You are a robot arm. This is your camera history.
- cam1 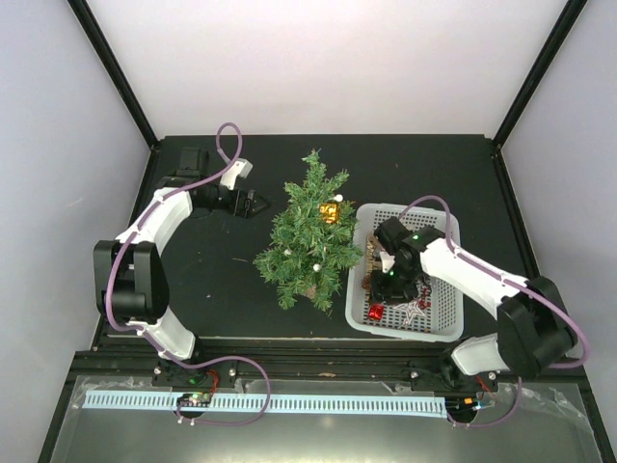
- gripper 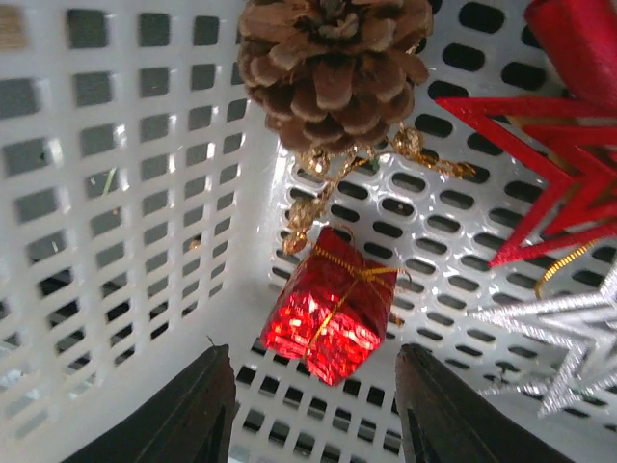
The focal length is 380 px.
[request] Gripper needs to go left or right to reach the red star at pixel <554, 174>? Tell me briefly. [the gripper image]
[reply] Right!
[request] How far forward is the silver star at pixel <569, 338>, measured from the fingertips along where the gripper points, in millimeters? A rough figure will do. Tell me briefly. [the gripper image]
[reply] Around 19 mm forward.
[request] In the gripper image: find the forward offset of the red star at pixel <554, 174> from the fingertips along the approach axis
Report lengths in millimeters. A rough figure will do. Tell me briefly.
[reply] Something like 18 mm.
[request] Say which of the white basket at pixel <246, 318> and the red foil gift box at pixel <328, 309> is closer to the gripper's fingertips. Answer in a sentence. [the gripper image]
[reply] The red foil gift box is the closer one.
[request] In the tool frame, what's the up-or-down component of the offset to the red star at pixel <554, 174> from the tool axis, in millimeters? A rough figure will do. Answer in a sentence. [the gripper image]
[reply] Offset is 45 mm up.
